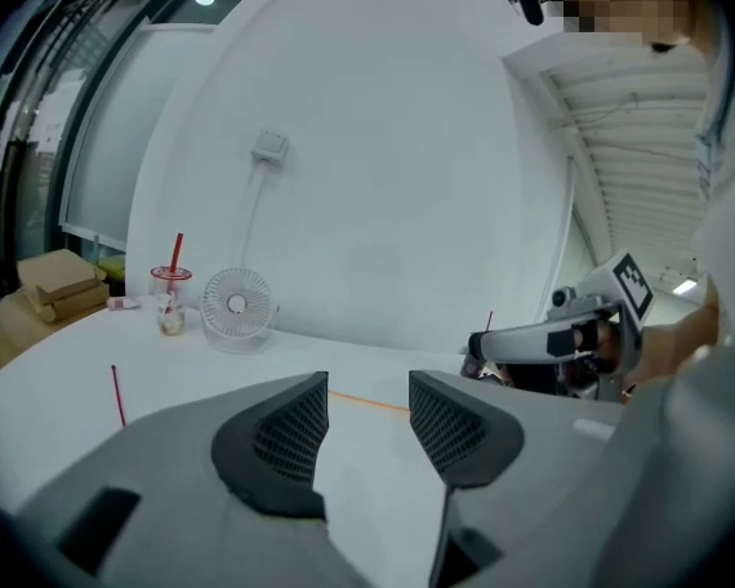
Q1. Between the surface at <437, 411> and the surface at <293, 240>, what's closest to the camera?
A1. the surface at <437, 411>

Q2. nearer the camera? the surface at <397, 317> or the surface at <311, 343>
A2. the surface at <311, 343>

Q3. How much more distant from the viewpoint is the surface at <482, 253> than the surface at <446, 196>, in centimeters?
A3. about 16.5 centimeters

Q4. Please tell me the depth of the surface at <245, 170> as seen from the camera. (Unit: centimeters)
A4. about 42.4 centimeters

